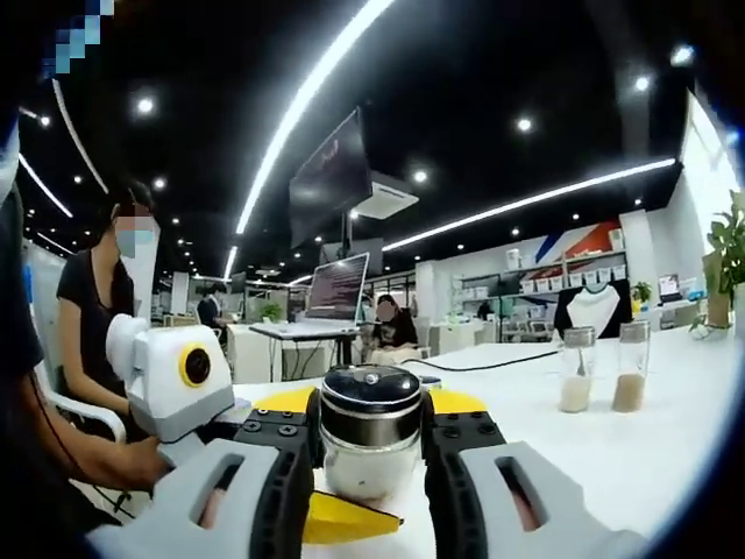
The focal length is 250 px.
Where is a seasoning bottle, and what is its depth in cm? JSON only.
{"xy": [575, 338], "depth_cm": 24.2}
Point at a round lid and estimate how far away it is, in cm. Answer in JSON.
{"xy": [366, 389], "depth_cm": 10.1}
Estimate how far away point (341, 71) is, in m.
1.584
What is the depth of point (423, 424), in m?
0.093
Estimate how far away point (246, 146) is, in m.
2.431
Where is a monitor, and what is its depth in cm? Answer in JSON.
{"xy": [338, 284], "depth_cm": 86.0}
